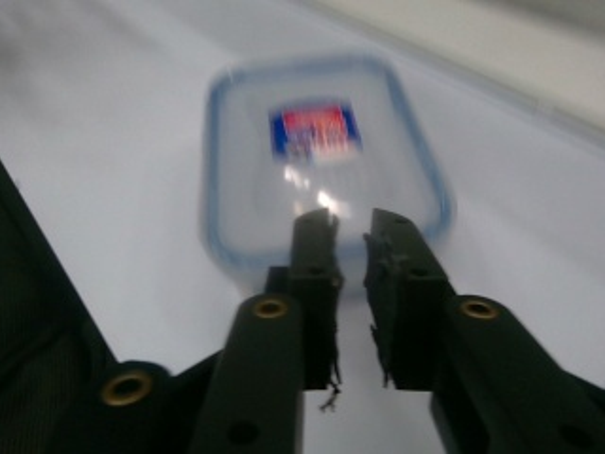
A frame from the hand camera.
What distance separates the spot at pixel (233, 114) from the camera?
A) 0.056 meters
B) 0.104 meters
C) 0.191 meters
D) 0.031 meters
Answer: C) 0.191 meters
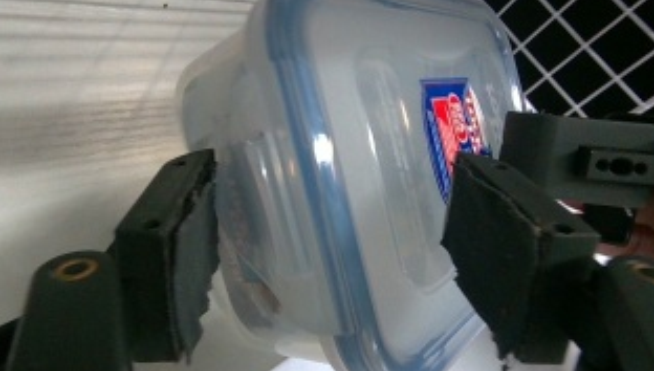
What distance separates the spot at pixel (340, 317) from the camera?
A) 0.095 meters
B) 0.151 meters
C) 0.060 meters
D) 0.038 meters
Answer: A) 0.095 meters
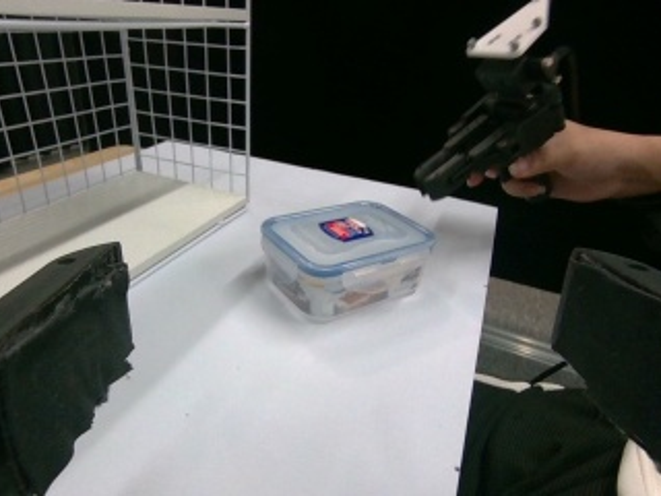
What distance separates the spot at pixel (420, 213) from the camera?
A) 0.774 meters
B) 0.528 meters
C) 0.360 meters
D) 0.245 meters
Answer: B) 0.528 meters
